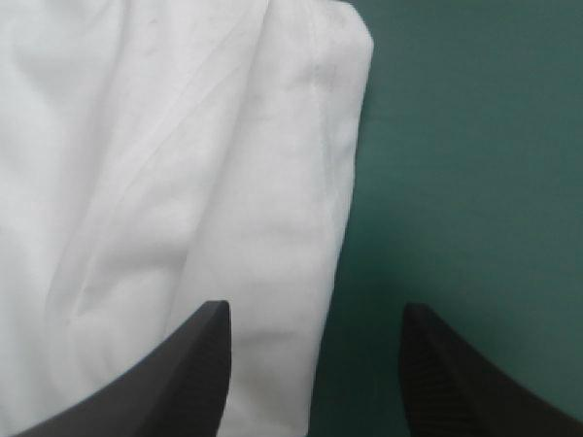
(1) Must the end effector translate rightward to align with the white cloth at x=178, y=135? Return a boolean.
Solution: False
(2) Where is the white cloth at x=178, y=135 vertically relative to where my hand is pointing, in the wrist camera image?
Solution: 1.5 inches up
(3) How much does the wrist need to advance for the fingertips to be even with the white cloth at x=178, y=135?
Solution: 2.4 inches
